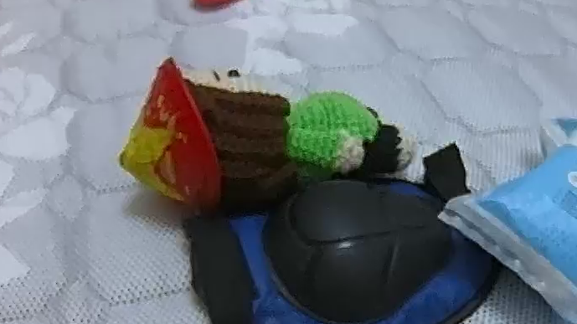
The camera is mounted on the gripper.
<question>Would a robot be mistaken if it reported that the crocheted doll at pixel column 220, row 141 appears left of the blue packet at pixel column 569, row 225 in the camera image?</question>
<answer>No.</answer>
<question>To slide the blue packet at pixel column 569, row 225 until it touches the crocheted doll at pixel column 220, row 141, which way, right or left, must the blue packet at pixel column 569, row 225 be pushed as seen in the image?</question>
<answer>Left.</answer>
